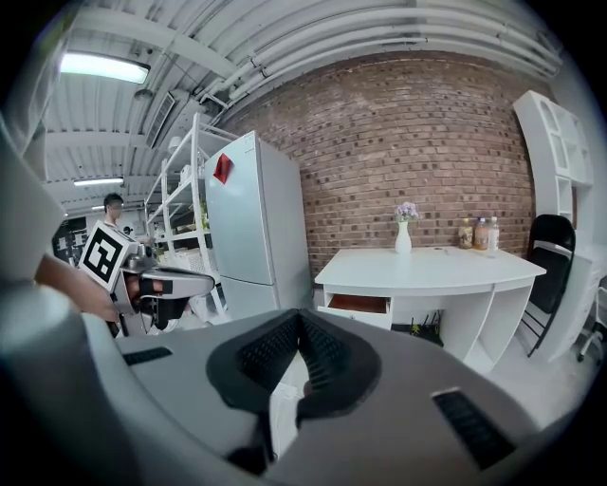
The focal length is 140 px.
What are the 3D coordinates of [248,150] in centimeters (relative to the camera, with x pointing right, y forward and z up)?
(-28.5, 66.1, 47.8)

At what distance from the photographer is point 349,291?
627 millimetres

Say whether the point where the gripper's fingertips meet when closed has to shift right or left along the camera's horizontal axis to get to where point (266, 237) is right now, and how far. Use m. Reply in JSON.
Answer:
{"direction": "left", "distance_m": 0.184}

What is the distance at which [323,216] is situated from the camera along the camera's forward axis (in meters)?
1.186

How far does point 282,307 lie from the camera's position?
0.835 m

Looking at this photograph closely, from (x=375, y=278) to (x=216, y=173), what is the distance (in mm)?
1029

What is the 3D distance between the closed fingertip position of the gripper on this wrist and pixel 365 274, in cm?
61.0

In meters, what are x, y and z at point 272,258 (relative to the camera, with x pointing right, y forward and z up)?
(-0.166, 0.774, -0.099)

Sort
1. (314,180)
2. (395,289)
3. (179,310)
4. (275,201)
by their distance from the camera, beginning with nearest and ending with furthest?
(179,310)
(395,289)
(275,201)
(314,180)

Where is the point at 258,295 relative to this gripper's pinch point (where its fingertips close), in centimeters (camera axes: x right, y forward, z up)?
(-26.2, 71.1, -28.1)

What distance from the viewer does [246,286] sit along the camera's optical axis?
0.851 meters

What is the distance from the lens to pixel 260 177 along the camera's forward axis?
69.2cm

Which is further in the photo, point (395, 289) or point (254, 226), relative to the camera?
point (254, 226)

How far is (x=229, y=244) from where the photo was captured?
84.4 centimetres

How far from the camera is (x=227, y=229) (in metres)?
0.832

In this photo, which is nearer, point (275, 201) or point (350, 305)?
point (350, 305)

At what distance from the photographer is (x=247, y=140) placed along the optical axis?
2.144 ft

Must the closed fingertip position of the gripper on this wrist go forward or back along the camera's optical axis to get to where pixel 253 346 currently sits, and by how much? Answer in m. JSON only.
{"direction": "back", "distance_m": 0.050}

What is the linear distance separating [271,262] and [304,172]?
33.55 inches

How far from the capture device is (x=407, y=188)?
2.832 ft

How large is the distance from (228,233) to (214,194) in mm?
289

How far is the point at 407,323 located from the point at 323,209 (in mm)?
1189

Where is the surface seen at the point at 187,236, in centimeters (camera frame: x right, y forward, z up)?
(-98.7, 103.2, 3.2)

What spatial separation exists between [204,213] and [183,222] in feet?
6.391

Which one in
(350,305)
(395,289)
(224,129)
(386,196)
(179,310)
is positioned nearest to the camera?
(179,310)

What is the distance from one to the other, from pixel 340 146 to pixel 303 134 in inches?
14.80

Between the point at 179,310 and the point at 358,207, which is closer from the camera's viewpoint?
the point at 179,310
